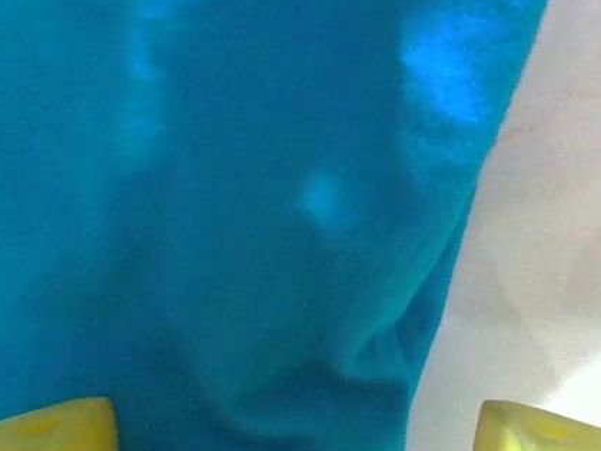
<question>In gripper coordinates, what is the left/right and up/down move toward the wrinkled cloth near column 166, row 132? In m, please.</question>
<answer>It's 0.022 m to the left and 0.044 m up.</answer>
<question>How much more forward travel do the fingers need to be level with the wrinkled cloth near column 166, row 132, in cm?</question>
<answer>Roughly 2.3 cm ahead of the tips.</answer>
